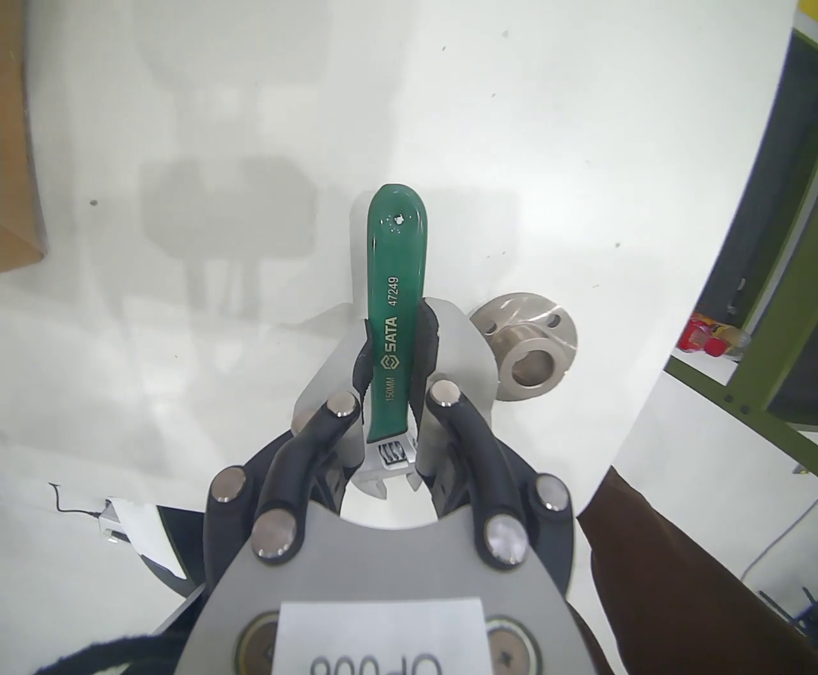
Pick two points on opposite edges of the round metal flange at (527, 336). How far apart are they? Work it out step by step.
Real size ≈ 4.8 cm
Edges: (512, 293), (546, 392)
Apparent size = sqrt((546 - 512)^2 + (392 - 293)^2) = 105 px
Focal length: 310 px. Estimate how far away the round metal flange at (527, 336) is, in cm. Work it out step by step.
Distance from the camera = focal length * real size / apparent size = 310 * 4.8 / 105 = 14.2 cm
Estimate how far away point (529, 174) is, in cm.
12.5
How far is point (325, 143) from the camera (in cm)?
12.1
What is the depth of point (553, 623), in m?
0.049
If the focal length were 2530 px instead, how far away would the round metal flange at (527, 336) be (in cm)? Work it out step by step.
Distance from the camera = focal length * real size / apparent size = 2530 * 4.8 / 105 = 115.7 cm
